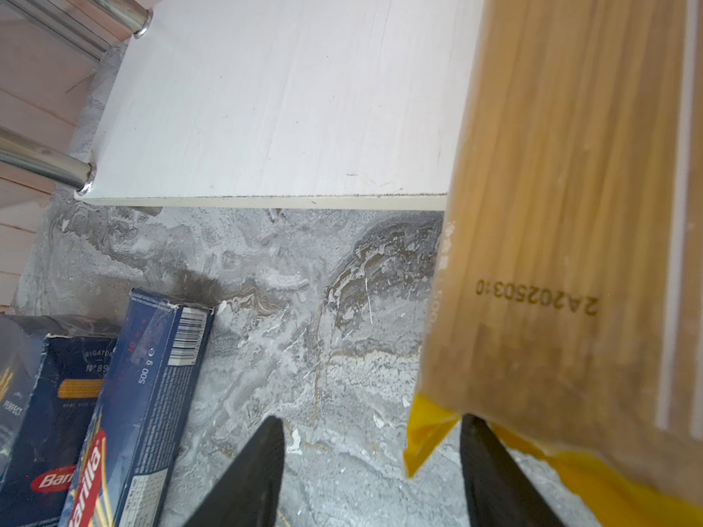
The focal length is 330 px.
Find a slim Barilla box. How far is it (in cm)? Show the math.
Position in the image: (131, 442)
Endpoints: (93, 415), (179, 442)
Apparent size = sqrt((179 - 93)^2 + (442 - 415)^2) = 90 px
Physical size: about 6.7 cm
Depth = focal length * physical size / apparent size = 330 * 6.7 / 90 = 24.6 cm
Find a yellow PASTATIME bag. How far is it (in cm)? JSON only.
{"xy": [614, 326], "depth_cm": 7.6}
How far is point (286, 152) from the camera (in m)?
0.183
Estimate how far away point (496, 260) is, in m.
0.092
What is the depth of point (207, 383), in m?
0.259
